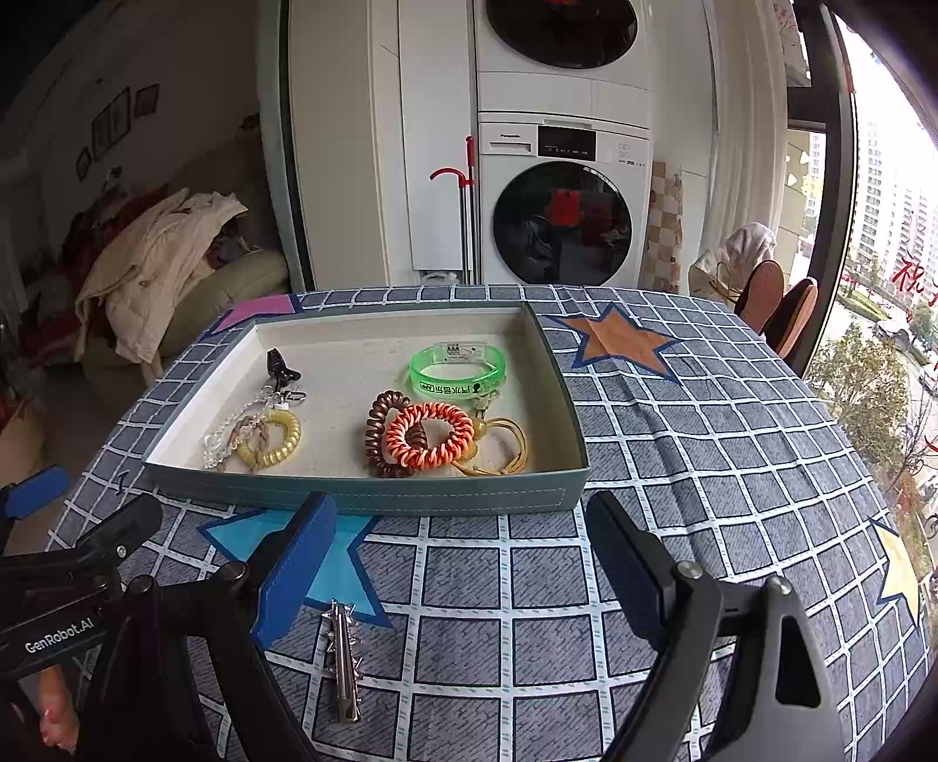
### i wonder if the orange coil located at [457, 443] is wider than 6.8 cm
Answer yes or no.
No

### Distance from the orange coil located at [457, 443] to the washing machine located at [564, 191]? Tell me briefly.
About 116.1 cm apart.

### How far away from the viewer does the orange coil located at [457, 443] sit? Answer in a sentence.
It's 20.8 cm away.

